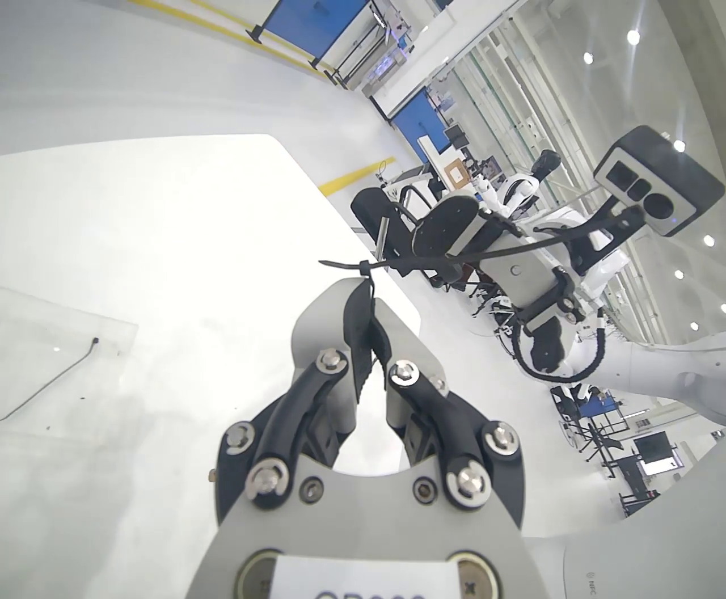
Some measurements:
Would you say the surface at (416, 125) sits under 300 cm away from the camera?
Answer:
nope
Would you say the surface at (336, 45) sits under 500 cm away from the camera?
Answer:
yep
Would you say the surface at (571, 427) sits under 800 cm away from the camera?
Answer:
yep
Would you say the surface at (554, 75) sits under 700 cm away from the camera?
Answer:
yep
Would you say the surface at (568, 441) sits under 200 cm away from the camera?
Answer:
nope
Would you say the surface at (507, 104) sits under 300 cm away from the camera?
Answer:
nope
